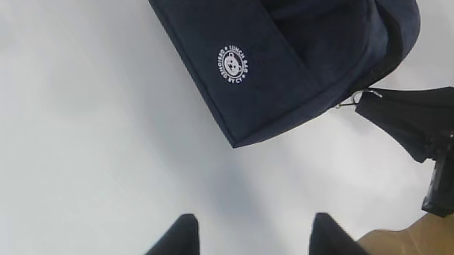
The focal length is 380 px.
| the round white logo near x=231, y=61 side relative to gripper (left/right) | left |
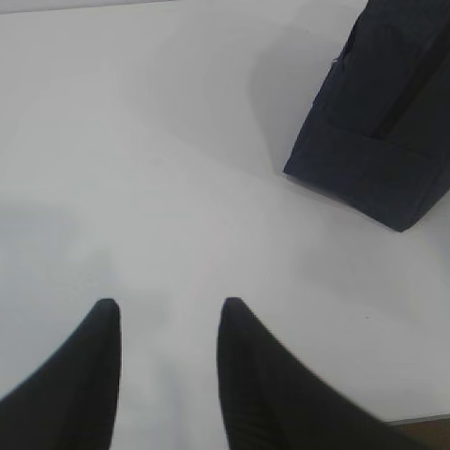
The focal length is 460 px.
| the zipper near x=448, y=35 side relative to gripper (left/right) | right |
